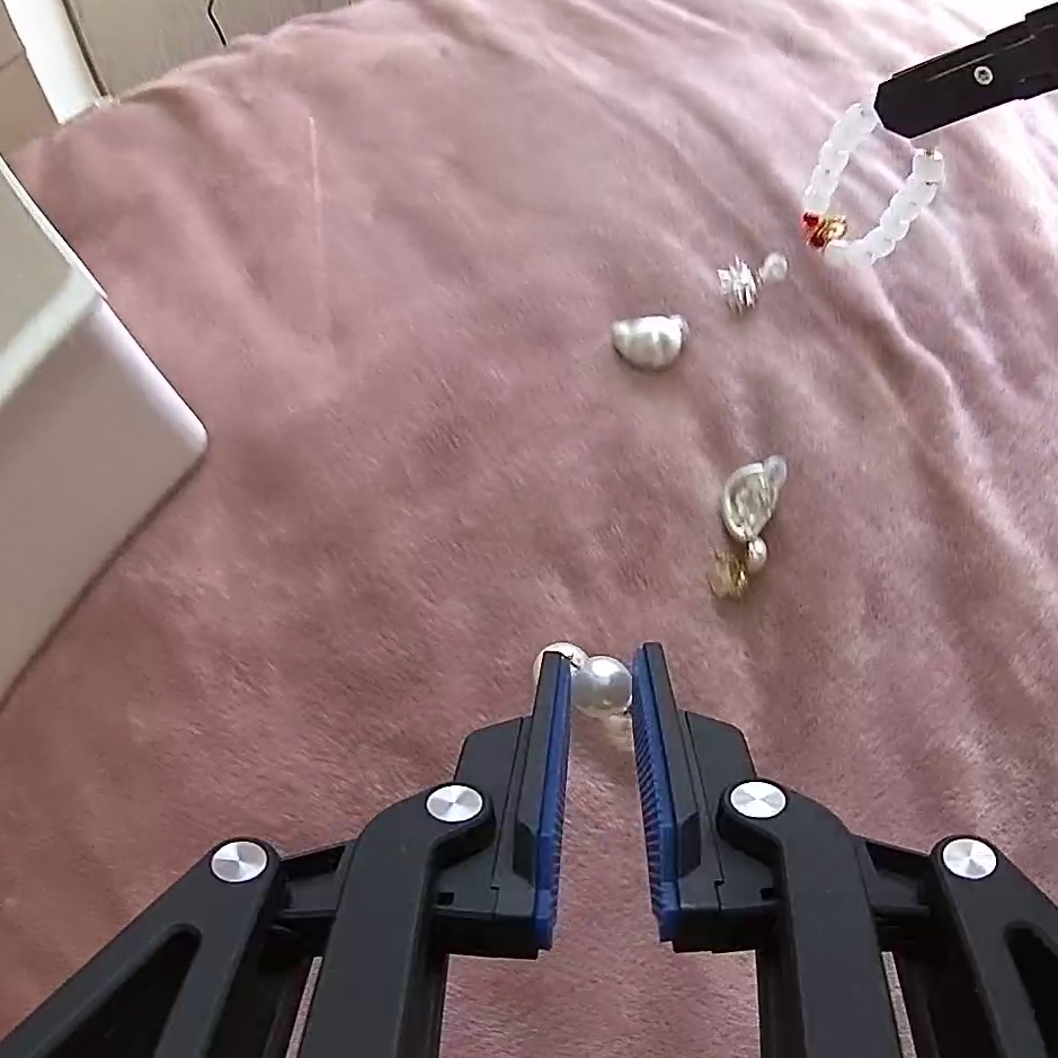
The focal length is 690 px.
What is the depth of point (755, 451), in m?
0.24
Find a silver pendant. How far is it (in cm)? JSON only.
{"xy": [647, 343], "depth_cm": 24.7}
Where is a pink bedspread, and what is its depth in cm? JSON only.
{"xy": [378, 231], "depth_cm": 27.4}
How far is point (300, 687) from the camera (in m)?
0.20
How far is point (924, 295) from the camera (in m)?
0.27
